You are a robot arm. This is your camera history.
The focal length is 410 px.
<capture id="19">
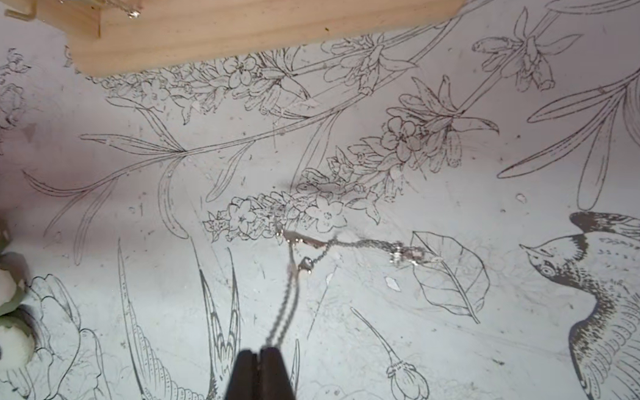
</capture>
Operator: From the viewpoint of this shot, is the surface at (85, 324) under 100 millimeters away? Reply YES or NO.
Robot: NO.
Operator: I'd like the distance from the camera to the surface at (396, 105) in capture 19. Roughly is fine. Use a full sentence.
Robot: Looking through the camera, the surface at (396, 105) in capture 19 is about 230 millimeters away.
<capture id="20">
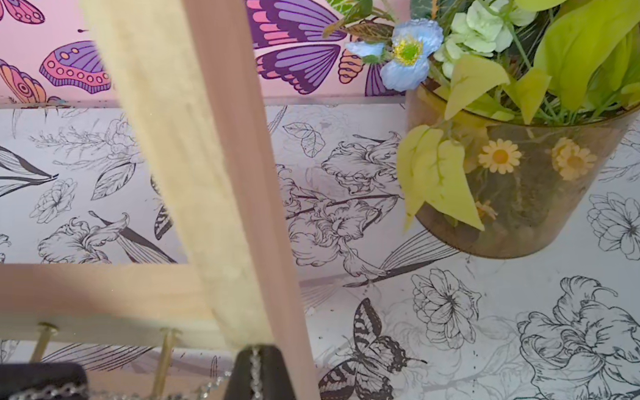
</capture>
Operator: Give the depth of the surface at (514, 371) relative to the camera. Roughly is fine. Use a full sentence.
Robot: The image puts the surface at (514, 371) at a depth of 360 millimeters.
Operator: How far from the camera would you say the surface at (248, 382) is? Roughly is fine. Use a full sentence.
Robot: From where the picture was taken, the surface at (248, 382) is about 86 millimeters away.
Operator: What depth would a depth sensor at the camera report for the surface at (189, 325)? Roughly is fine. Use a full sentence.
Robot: The surface at (189, 325) has a depth from the camera of 112 millimeters.
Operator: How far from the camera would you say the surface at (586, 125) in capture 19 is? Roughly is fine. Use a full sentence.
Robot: The z-distance from the camera to the surface at (586, 125) in capture 19 is 218 millimeters.
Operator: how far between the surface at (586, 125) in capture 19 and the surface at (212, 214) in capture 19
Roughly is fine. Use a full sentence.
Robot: The actual distance between the surface at (586, 125) in capture 19 and the surface at (212, 214) in capture 19 is close to 202 millimeters.
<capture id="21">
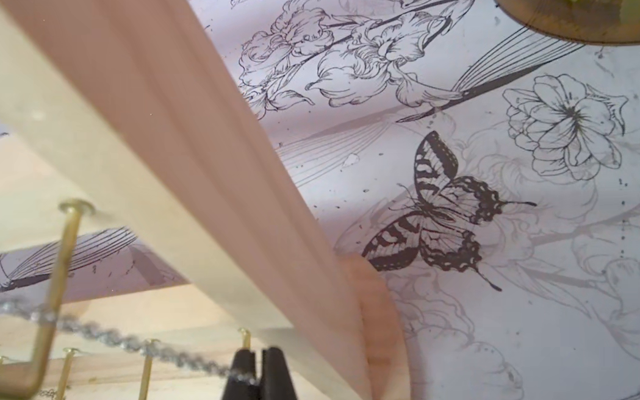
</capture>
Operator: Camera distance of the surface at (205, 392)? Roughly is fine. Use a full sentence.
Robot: The distance between the lens and the surface at (205, 392) is 217 millimeters.
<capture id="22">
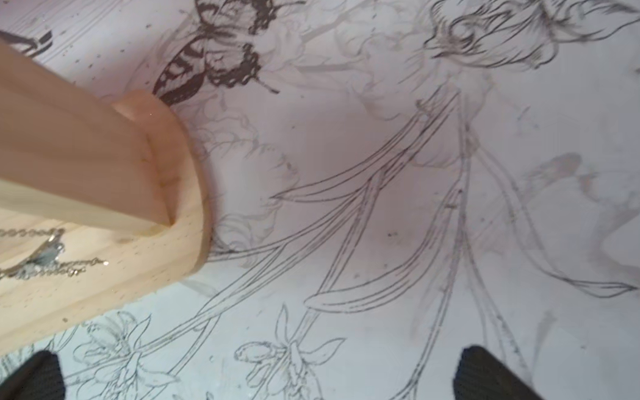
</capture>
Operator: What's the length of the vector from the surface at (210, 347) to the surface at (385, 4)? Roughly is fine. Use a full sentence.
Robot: From the surface at (210, 347) to the surface at (385, 4) it is 169 millimeters.
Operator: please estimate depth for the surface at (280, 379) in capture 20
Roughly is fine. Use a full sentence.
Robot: Along the camera's viewing axis, the surface at (280, 379) in capture 20 is 87 millimeters out.
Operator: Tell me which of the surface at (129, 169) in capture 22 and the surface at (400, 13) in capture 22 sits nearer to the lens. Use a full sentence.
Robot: The nearer to the camera, of the surface at (129, 169) in capture 22 and the surface at (400, 13) in capture 22, is the surface at (129, 169) in capture 22.
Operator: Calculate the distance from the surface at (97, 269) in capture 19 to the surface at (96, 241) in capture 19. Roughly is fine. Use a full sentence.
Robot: Going straight from the surface at (97, 269) in capture 19 to the surface at (96, 241) in capture 19 covers 18 millimeters.
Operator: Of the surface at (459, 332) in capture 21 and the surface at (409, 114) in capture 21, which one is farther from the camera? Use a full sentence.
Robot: As for the surface at (409, 114) in capture 21 and the surface at (459, 332) in capture 21, the farther away is the surface at (409, 114) in capture 21.
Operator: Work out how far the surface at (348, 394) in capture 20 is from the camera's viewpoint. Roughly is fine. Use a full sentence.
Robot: Along the camera's viewing axis, the surface at (348, 394) in capture 20 is 355 millimeters out.
